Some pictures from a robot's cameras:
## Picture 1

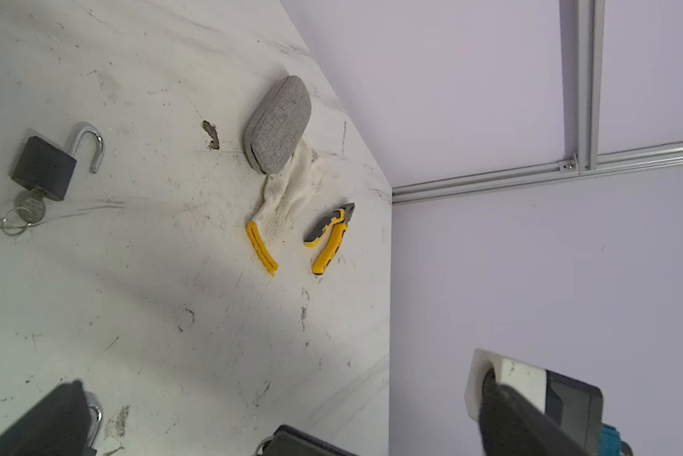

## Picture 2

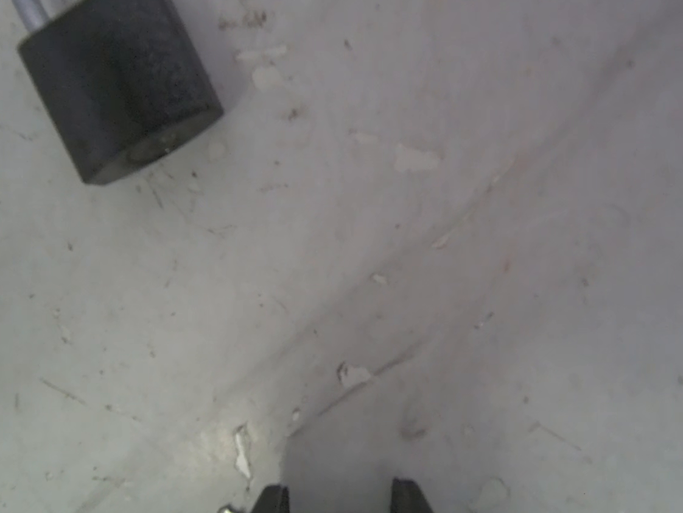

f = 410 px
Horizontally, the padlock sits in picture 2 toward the left.
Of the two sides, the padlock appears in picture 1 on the left.
